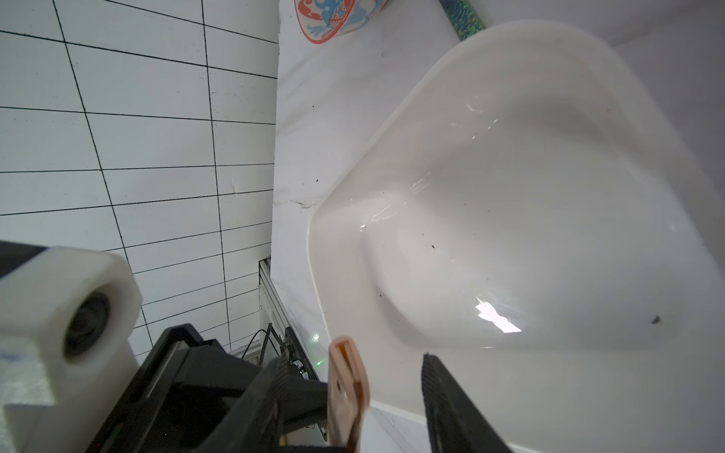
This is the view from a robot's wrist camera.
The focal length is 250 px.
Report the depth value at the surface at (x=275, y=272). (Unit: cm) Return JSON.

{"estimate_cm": 59.2}

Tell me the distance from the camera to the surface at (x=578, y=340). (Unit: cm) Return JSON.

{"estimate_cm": 14.0}

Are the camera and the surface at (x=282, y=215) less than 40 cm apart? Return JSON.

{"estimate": false}

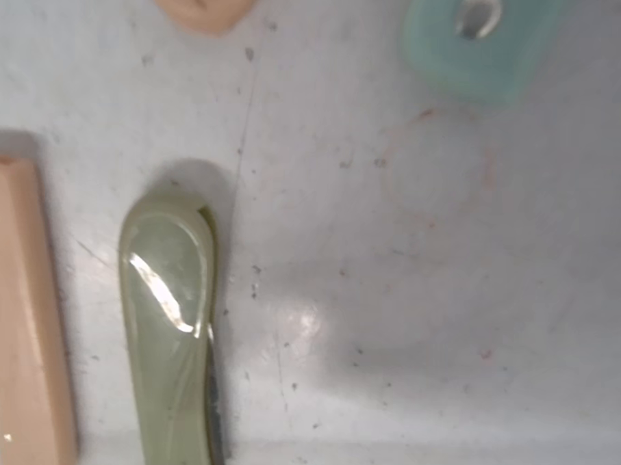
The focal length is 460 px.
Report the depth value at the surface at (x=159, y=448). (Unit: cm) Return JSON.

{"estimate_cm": 11.2}

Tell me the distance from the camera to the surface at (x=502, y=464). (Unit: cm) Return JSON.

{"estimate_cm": 11.7}

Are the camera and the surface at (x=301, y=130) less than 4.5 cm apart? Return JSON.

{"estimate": false}

